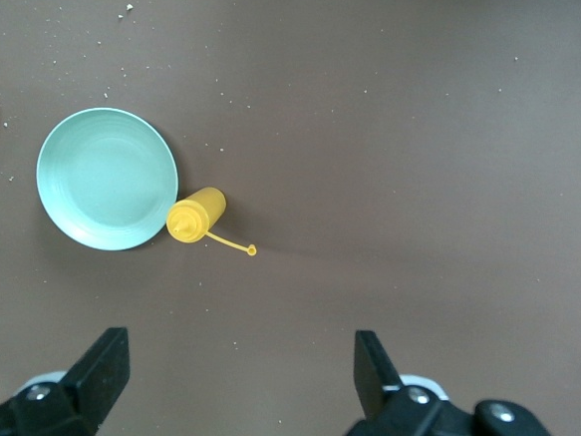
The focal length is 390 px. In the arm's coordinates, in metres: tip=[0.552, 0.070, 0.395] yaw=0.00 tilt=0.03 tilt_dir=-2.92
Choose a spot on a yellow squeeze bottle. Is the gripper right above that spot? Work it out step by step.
Yellow squeeze bottle: pixel (193, 216)
Where the gripper would land: (267, 206)
Offset right in the picture: about -0.074 m
Offset up in the picture: about 0.012 m, after correcting for the viewing angle (in raw pixels, the point is below the landing spot)
Picture right, in the arm's axes = (cos(yaw), sin(yaw)) = (cos(0.00), sin(0.00)) = (1.000, 0.000)
Picture up, in the arm's axes = (-sin(yaw), cos(yaw)) = (0.000, 1.000)
Move = offset right * picture right + offset up * picture up = -0.074 * (1.000, 0.000) + 0.012 * (0.000, 1.000) = (-0.074, 0.012) m
Goal = tip + move = (0.552, 0.070) + (-0.074, 0.012) = (0.478, 0.082) m
Distance to move = sqrt((-0.074)^2 + 0.012^2) = 0.075 m
Lined up (within 0.02 m)? 0.075 >= 0.02, so no
